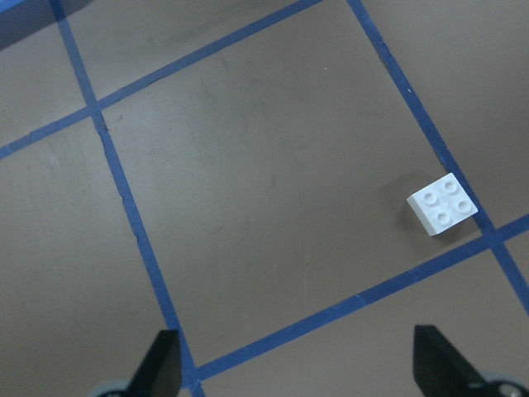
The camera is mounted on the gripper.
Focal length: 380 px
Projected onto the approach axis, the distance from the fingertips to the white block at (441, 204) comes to 10.7 cm.
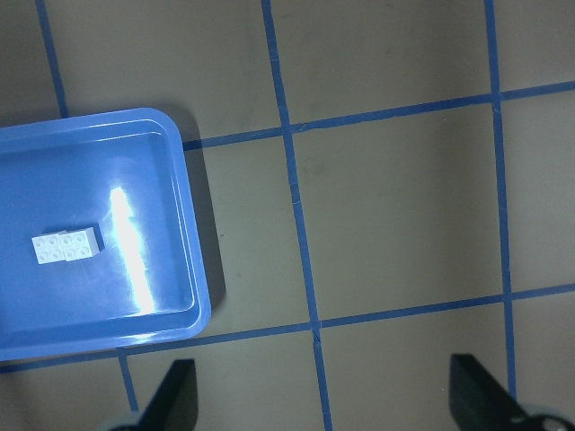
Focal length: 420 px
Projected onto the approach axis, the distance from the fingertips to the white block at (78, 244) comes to 31.7 cm.
